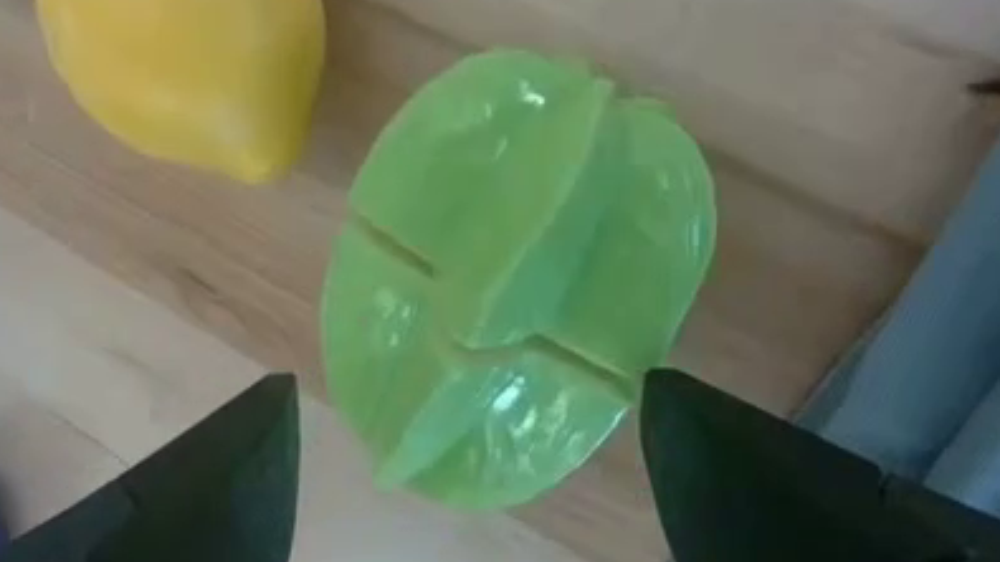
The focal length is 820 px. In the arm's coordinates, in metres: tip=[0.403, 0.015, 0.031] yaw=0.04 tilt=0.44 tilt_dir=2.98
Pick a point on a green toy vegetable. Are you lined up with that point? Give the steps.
Green toy vegetable: pixel (525, 244)
Going straight down, the gripper lands at: (476, 399)
Gap right in the image ~ 0.006 m
Gap up in the image ~ 0.022 m
Image right, in the arm's axes = (cos(yaw), sin(yaw)) = (cos(0.04), sin(0.04)) = (0.999, 0.040)
Image up, in the arm's axes = (-sin(yaw), cos(yaw)) = (-0.040, 0.999)
Move = gap right * image right + gap up * image up = 0.006 * (0.999, 0.040) + 0.022 * (-0.040, 0.999) = (0.005, 0.022) m
New position = tip + move = (0.403, 0.015) + (0.005, 0.022) = (0.408, 0.037) m
Distance to move = sqrt(0.005**2 + 0.022**2) = 0.023 m
Lined up (within 0.02 m)? 0.023 >= 0.02, so no
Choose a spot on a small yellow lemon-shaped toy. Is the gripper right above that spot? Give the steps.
Small yellow lemon-shaped toy: pixel (181, 13)
Going straight down, the gripper lands at: (476, 399)
Gap right in the image ~ -0.047 m
Gap up in the image ~ 0.050 m
Image right, in the arm's axes = (cos(yaw), sin(yaw)) = (cos(0.04), sin(0.04)) = (0.999, 0.040)
Image up, in the arm's axes = (-sin(yaw), cos(yaw)) = (-0.040, 0.999)
Move = gap right * image right + gap up * image up = -0.047 * (0.999, 0.040) + 0.050 * (-0.040, 0.999) = (-0.049, 0.048) m
New position = tip + move = (0.403, 0.015) + (-0.049, 0.048) = (0.354, 0.063) m
Distance to move = sqrt((-0.049)**2 + 0.048**2) = 0.069 m
Lined up (within 0.02 m)? 0.069 >= 0.02, so no
